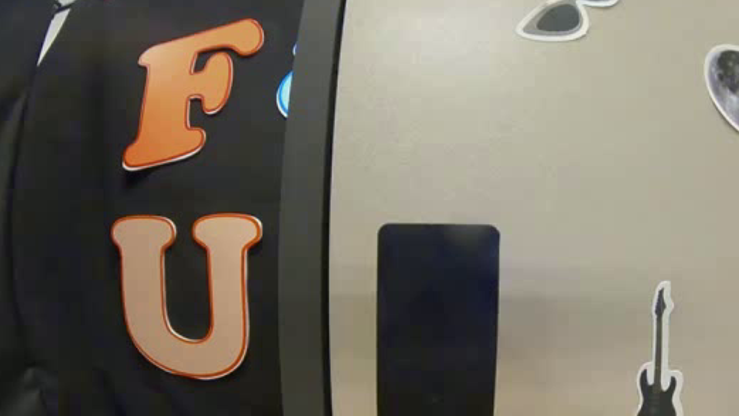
If I'm looking through this camera, how far away is the shoe cabinet door at (647, 203) (meters)? -> 0.139 m, roughly.
camera-to-pixel (217, 305) minus camera-to-tall black handle at (437, 402) (meters)? -> It's 0.477 m farther away.
What depth would a depth sensor at the camera report for the guitar at (657, 368) (meters)? -> It's roughly 0.129 m from the lens.
whats closer to the camera pixel (634, 10) or pixel (735, 361) -> Pretty sure it's pixel (735, 361).
From the camera, how far is pixel (488, 12) (meters)? -> Pixel (488, 12) sits about 0.158 m away.
Distance of pixel (648, 23) from the lens (meters)? -> That's 0.148 m.
